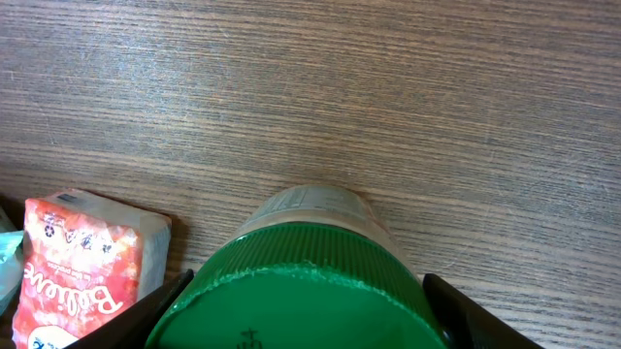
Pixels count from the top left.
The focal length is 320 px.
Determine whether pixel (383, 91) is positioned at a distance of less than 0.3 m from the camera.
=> Yes
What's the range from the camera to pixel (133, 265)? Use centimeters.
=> 12.2 cm
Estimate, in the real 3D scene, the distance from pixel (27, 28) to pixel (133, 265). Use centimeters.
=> 11.8 cm
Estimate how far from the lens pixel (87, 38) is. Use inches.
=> 5.4 in
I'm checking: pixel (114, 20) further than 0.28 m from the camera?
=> No
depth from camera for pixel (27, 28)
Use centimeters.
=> 14.0 cm
